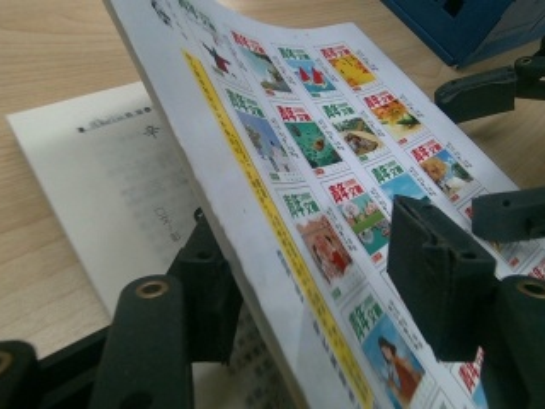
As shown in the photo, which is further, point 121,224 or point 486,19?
point 486,19

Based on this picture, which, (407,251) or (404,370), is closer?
(407,251)

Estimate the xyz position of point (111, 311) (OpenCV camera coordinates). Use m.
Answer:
(-0.053, 0.035, 0.122)

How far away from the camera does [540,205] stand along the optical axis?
14.0 cm

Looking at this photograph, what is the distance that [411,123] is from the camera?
7.75 inches

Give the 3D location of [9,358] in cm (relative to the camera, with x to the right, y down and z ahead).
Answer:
(-3.9, 2.3, 5.5)

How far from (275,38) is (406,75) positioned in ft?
0.277

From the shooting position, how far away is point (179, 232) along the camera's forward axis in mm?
136

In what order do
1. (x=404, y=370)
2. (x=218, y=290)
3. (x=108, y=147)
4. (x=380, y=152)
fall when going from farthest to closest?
1. (x=380, y=152)
2. (x=108, y=147)
3. (x=404, y=370)
4. (x=218, y=290)

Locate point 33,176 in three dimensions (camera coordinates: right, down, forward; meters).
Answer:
(-0.091, -0.011, 0.142)

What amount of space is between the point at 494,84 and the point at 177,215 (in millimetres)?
174

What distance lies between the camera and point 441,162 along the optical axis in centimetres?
18.7

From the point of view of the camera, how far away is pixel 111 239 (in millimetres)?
131

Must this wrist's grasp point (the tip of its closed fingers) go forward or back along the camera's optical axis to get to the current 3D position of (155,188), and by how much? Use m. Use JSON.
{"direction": "forward", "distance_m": 0.030}

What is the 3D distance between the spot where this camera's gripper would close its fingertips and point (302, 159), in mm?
49

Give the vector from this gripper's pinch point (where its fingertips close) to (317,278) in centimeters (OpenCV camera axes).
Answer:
(0.3, 1.7, 0.7)

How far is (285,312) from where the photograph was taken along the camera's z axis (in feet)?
0.309

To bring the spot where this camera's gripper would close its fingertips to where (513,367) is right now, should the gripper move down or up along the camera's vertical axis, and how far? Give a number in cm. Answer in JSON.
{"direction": "down", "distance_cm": 1.9}

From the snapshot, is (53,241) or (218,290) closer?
(218,290)

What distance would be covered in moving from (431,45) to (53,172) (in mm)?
253

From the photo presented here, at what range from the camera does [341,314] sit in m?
0.119

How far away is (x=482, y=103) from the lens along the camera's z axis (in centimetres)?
19.9

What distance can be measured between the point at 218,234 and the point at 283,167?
7.0 centimetres

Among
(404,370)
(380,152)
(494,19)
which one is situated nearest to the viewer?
(404,370)

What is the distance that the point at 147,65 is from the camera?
8.2 centimetres

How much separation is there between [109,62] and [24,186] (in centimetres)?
7.6

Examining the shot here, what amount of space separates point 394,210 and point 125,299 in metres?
0.066
